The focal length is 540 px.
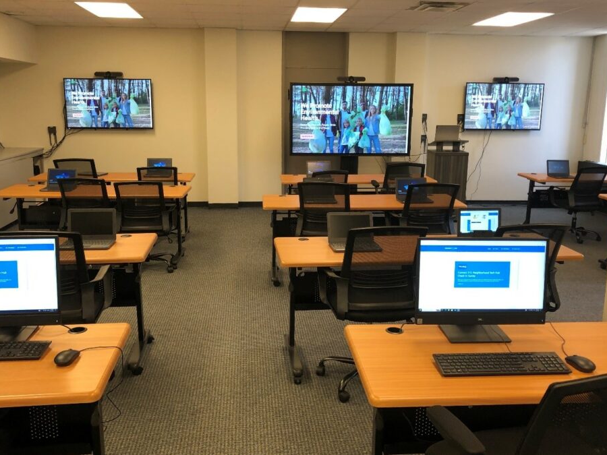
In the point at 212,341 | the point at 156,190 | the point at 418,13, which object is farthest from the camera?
the point at 418,13

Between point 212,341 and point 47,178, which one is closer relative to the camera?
point 212,341

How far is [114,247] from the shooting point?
12.1ft

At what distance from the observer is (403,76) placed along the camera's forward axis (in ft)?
27.6

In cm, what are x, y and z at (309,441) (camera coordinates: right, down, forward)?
(3, 110, 277)

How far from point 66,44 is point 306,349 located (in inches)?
264

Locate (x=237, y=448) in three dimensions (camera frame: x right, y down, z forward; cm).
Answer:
(-33, 110, 270)

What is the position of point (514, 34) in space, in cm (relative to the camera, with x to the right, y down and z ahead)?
(336, -307, 856)

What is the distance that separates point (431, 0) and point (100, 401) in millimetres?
5324

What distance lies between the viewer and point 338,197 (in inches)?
191

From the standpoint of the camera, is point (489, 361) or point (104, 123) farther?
point (104, 123)

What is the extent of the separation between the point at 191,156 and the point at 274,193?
146 centimetres

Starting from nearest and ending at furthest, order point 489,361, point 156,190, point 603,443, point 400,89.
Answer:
point 603,443 → point 489,361 → point 156,190 → point 400,89

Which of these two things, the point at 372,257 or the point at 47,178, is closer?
the point at 372,257

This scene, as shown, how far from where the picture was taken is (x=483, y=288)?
2.25 meters

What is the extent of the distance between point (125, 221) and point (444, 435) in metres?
4.37

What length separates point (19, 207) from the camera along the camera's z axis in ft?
18.6

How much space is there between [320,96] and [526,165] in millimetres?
3804

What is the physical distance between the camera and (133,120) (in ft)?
27.6

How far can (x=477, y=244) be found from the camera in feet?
7.28

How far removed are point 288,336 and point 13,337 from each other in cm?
201

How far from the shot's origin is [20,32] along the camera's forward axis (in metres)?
7.53

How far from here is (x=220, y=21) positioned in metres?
7.51
